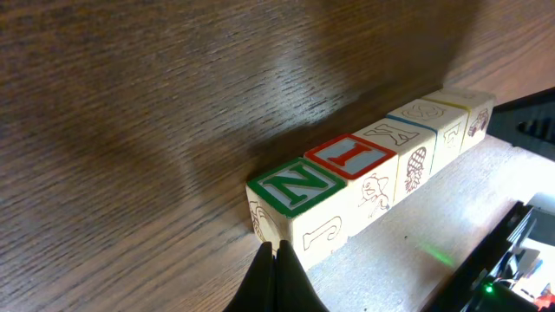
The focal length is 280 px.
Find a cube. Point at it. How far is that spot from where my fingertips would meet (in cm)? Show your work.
Where the fingertips would meet: pixel (275, 256), depth ≈ 9.5 cm
Cube: pixel (477, 102), depth ≈ 15.6 cm
Forward = object depth - fingertip depth = 15.6 - 9.5 = 6.1 cm
Right of the fingertips ≈ 11.3 cm
Down from the fingertips ≈ -6.4 cm
Straight-line distance = sqrt(forward^2 + right^2 + down^2) = sqrt(6.1^2 + 11.3^2 + (-6.4)^2) = 14.3 cm
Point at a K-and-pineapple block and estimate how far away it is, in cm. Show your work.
Pixel: (408, 139)
Opposite edges: (386, 119), (423, 184)
Apparent size = sqrt((423 - 386)^2 + (184 - 119)^2) = 75 px
Actual size ≈ 3.8 cm
Depth = focal length * actual size / apparent size = 280 * 3.8 / 75 = 14.2 cm
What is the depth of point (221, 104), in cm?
9.6
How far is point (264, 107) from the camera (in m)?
0.107
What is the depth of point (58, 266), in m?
0.084
